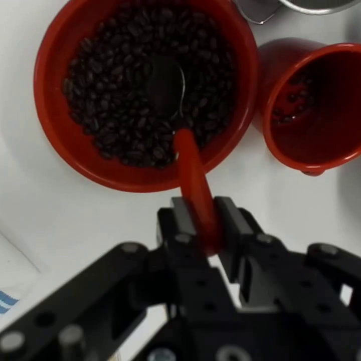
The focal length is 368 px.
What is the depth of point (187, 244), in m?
0.12
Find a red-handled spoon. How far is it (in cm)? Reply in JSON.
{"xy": [191, 160], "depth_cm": 18.2}
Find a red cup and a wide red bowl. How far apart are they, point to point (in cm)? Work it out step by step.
Red cup: at (357, 95), depth ≈ 26.8 cm
Wide red bowl: at (133, 181), depth ≈ 29.6 cm
Difference across the image ≈ 17.5 cm
Depth difference = 29.6 − 26.8 = 2.8 cm
Straight-line distance = √(difference across the image² + depth difference²) = √(17.5² + 2.8²) = 17.7 cm
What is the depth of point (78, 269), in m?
0.41
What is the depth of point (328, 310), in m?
0.09
